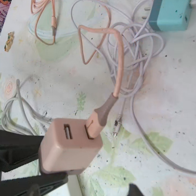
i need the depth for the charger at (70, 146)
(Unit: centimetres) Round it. 13 centimetres
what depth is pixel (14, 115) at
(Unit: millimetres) 462 millimetres
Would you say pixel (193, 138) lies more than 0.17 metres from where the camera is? Yes
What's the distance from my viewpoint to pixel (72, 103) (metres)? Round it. 0.35 metres
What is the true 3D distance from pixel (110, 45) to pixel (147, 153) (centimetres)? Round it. 18 centimetres
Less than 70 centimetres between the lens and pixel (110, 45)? Yes
